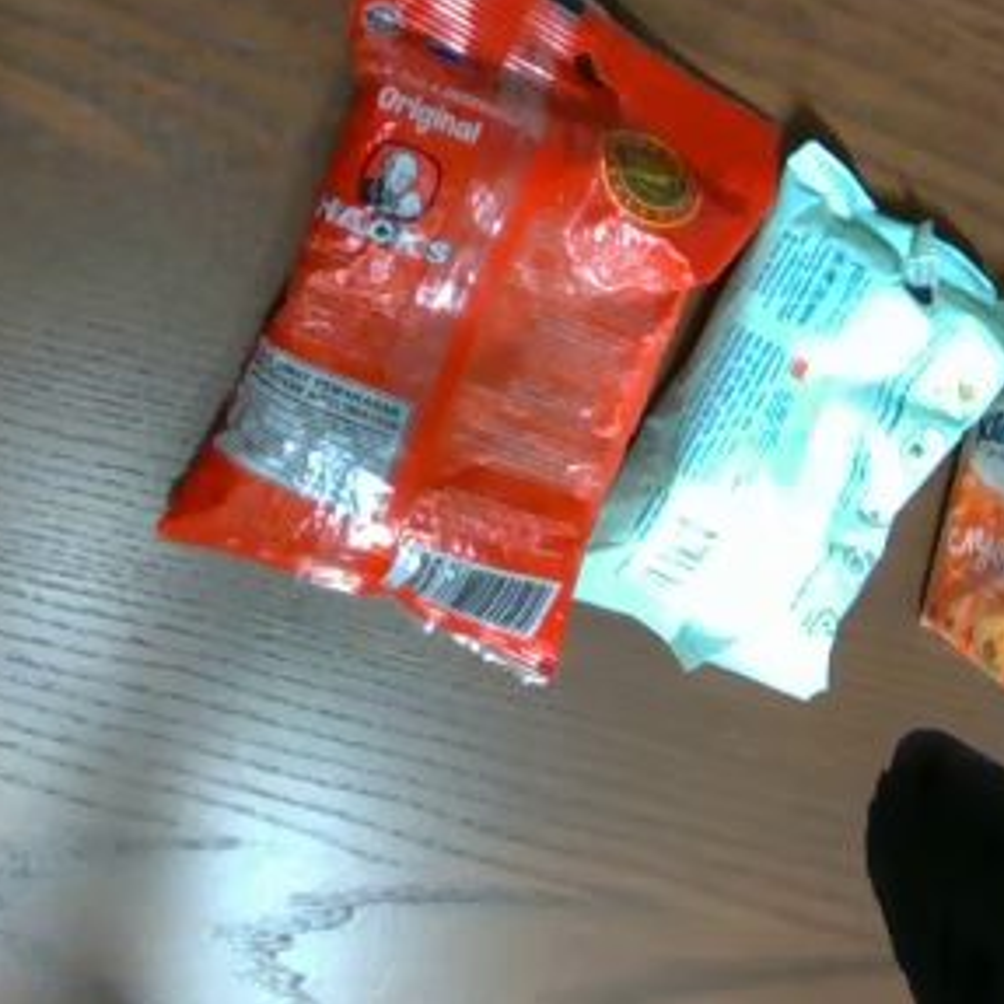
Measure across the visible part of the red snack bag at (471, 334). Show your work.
True size ≈ 15.0 cm
Opposite edges: (372, 590), (598, 10)
Size in the image = √((598 - 372)² + (590 - 10)²) = 622 px
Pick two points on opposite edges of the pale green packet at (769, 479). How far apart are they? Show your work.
True size ≈ 12.6 cm
Opposite edges: (668, 637), (930, 231)
Size in the image = √((930 - 668)² + (637 - 231)²) = 483 px
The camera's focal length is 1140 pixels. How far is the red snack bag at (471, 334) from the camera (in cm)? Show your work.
Depth = focal length × true size / size in the image = 1140 × 15.0 / 622 = 27.5 cm
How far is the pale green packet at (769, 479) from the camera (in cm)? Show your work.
Depth = focal length × true size / size in the image = 1140 × 12.6 / 483 = 29.7 cm
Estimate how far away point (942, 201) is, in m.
0.303
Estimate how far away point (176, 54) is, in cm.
28.0
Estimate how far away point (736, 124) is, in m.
0.282
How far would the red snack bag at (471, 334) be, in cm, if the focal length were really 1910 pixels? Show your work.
Depth = focal length × true size / size in the image = 1910 × 15.0 / 622 = 46.1 cm
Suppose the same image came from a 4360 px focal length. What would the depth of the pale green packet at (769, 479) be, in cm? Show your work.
Depth = focal length × true size / size in the image = 4360 × 12.6 / 483 = 113.7 cm
